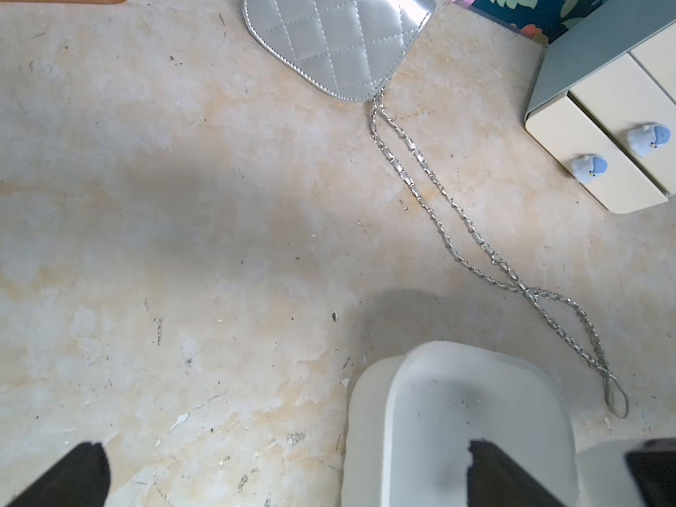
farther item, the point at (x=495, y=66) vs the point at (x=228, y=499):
The point at (x=495, y=66).
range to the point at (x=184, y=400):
23.6 centimeters.
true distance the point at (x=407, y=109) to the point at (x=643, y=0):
24.7 centimeters.
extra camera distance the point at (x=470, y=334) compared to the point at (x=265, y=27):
5.0 centimeters.
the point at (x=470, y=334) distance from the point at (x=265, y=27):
30.8 centimeters.
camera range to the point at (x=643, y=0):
40.3 centimeters.
